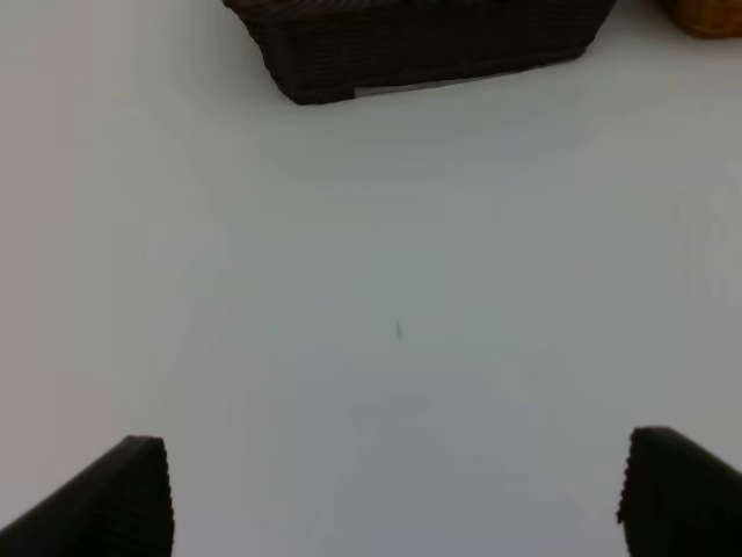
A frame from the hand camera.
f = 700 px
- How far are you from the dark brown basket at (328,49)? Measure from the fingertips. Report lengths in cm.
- My estimate: 38.9 centimetres.
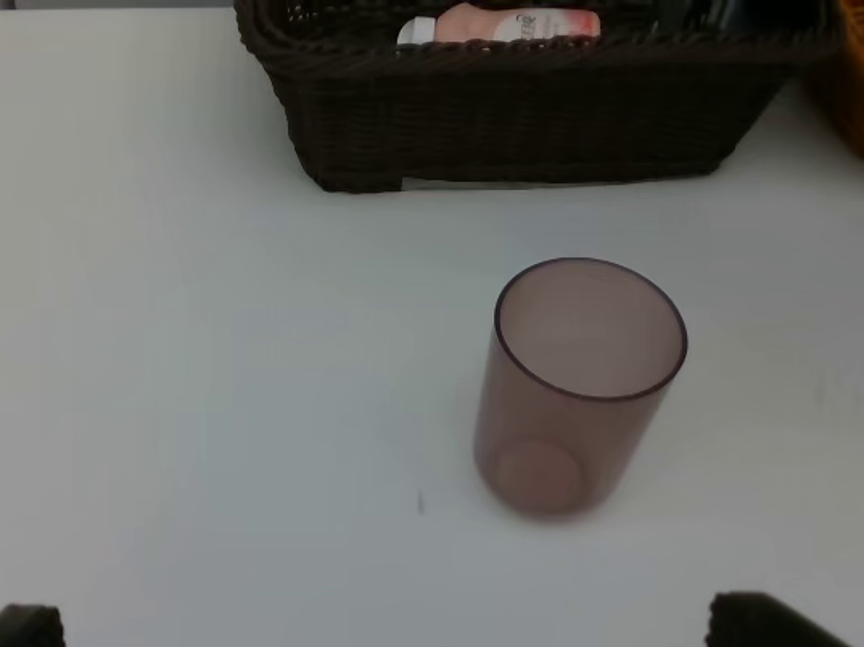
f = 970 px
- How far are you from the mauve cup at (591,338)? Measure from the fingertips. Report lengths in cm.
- My estimate: 28.4 centimetres.
